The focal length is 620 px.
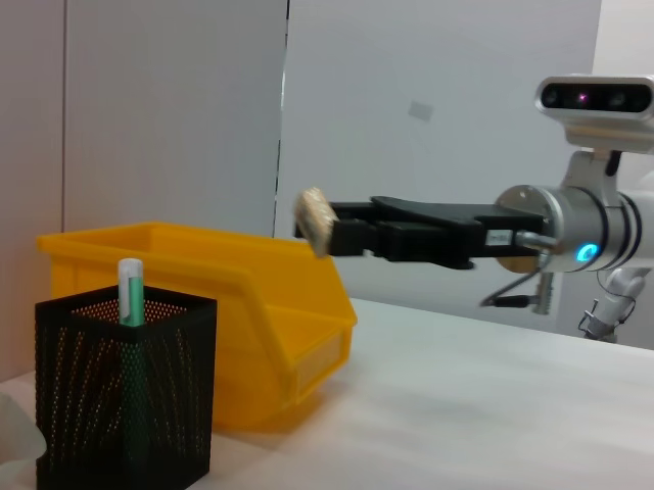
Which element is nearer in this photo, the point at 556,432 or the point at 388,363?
the point at 556,432

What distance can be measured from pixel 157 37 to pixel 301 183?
327 mm

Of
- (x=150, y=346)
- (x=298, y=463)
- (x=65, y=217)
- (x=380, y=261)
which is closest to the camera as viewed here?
(x=150, y=346)

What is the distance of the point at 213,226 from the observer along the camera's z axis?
0.761 m

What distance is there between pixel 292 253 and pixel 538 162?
409 millimetres

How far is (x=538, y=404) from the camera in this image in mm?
540

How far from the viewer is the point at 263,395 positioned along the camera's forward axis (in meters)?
0.428

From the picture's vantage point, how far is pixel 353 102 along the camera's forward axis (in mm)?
856

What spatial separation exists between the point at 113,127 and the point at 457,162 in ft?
1.461

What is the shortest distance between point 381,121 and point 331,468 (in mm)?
547

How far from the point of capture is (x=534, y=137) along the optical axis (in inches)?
31.18

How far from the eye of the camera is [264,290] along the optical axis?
55.5 centimetres

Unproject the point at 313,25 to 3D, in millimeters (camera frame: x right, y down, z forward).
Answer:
(-10, -305, 856)

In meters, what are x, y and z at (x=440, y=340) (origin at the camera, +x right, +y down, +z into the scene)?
(0.135, 0.105, 0.699)

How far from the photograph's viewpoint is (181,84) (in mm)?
665

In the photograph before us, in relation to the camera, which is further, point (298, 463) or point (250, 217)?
point (250, 217)

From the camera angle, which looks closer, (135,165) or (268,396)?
(268,396)

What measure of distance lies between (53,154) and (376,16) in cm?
48.5

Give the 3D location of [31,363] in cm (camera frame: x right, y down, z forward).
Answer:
(-24.4, 9.9, 53.0)

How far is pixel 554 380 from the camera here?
603mm

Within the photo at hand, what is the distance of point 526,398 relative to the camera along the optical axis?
55.4cm

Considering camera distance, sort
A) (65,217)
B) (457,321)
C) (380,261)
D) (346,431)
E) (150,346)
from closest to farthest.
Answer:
(150,346), (346,431), (65,217), (457,321), (380,261)

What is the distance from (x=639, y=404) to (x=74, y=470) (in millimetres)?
471
